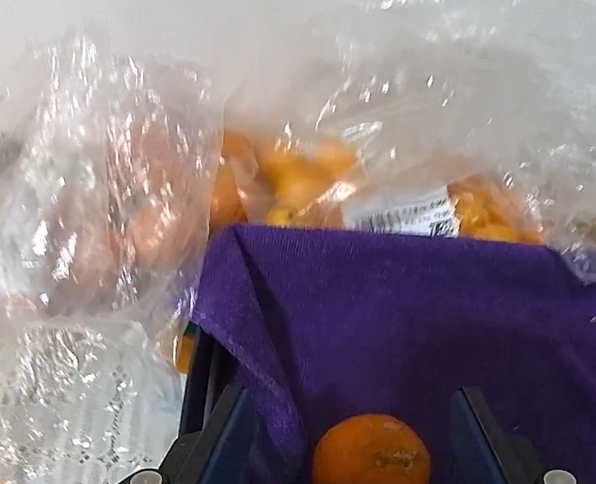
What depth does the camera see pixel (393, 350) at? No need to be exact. about 0.19 meters
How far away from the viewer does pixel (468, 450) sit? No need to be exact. about 0.09 meters
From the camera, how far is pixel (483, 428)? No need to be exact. about 0.08 meters
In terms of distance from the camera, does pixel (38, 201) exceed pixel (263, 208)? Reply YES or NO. NO
